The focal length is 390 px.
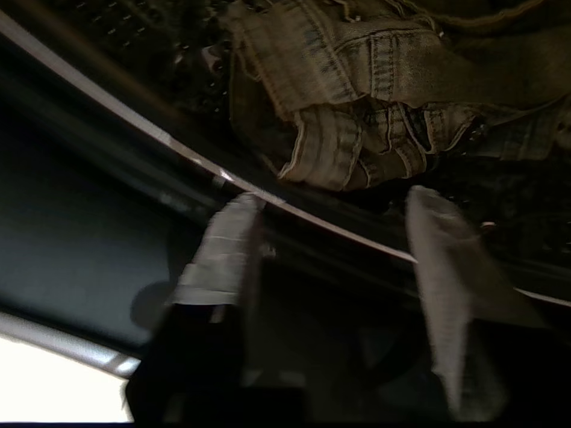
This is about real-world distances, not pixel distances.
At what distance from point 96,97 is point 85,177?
6.7 centimetres

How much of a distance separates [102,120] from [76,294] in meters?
0.089

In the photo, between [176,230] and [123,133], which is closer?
[176,230]

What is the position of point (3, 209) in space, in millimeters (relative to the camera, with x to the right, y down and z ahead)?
(-82, -1, 117)

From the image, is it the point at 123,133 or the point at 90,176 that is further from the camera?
the point at 123,133

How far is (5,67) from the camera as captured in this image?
0.165 m

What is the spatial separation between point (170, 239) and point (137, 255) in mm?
12

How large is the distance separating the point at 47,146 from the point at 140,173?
30mm

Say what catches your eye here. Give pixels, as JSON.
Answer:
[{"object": "crumpled grey-beige denim garment", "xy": [361, 93]}]

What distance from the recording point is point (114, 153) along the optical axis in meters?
0.164

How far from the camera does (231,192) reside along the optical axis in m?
0.136

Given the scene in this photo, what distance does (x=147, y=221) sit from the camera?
0.435 ft

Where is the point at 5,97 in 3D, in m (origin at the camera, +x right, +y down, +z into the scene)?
(-0.103, -0.043, 0.148)

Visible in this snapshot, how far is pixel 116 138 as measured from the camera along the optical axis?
17.5 cm

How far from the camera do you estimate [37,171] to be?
0.120 meters

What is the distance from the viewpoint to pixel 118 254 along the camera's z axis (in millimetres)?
129

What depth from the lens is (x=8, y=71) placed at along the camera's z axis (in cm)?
16.5
